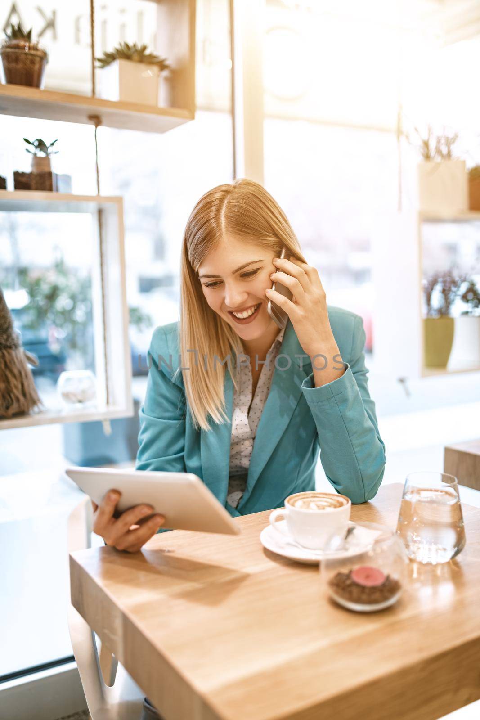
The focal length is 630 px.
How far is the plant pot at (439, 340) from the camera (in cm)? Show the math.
Endpoints: (439, 317), (439, 369)
True size ≈ 20.6 cm
Apparent size = 369 − 317 = 52 px
Depth = focal length × true size ÷ apparent size = 630 × 20.6 ÷ 52 = 249.6 cm
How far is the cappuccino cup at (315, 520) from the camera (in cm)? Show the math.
Endpoints: (269, 519), (349, 519)
True size ≈ 11.6 cm
Apparent size = 349 − 269 = 80 px
Depth = focal length × true size ÷ apparent size = 630 × 11.6 ÷ 80 = 91.3 cm
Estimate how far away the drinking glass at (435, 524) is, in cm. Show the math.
Endpoints: (431, 472), (431, 564)
True size ≈ 13.3 cm
Apparent size = 564 − 472 = 92 px
Depth = focal length × true size ÷ apparent size = 630 × 13.3 ÷ 92 = 91.1 cm
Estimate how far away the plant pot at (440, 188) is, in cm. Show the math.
Endpoints: (443, 160), (443, 218)
True size ≈ 22.7 cm
Apparent size = 218 − 160 = 58 px
Depth = focal length × true size ÷ apparent size = 630 × 22.7 ÷ 58 = 246.6 cm
